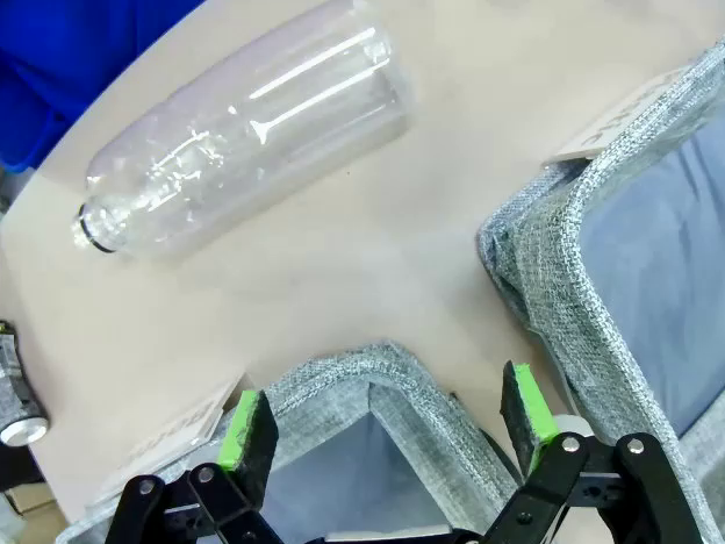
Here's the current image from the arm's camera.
From where the picture was taken, the point at 263,529 is about 7.4 centimeters away.
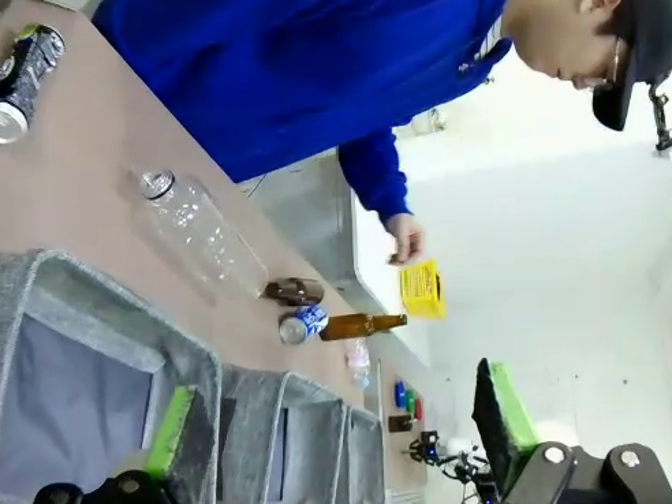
From where the picture was taken, the point at 659,44 is about 55.1 centimeters away.
